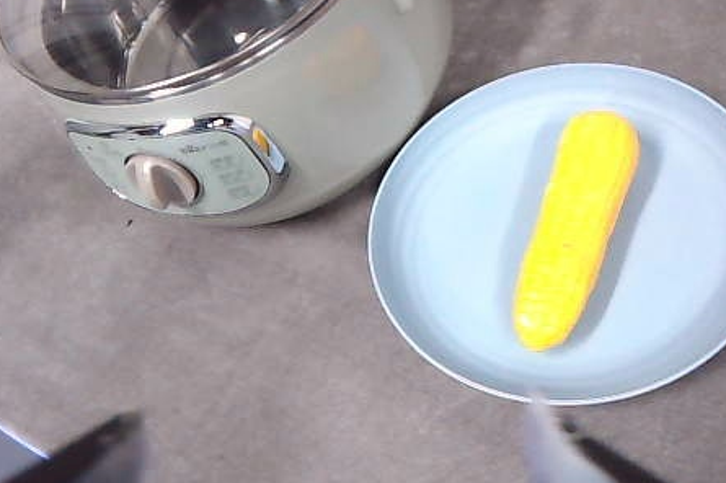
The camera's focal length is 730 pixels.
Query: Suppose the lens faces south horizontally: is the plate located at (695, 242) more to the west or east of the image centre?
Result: West.
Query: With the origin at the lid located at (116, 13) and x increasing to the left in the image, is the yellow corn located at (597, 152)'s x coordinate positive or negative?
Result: Negative.
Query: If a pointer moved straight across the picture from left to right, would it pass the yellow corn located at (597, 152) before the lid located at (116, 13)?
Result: No.
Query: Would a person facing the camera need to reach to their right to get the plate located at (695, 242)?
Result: No.
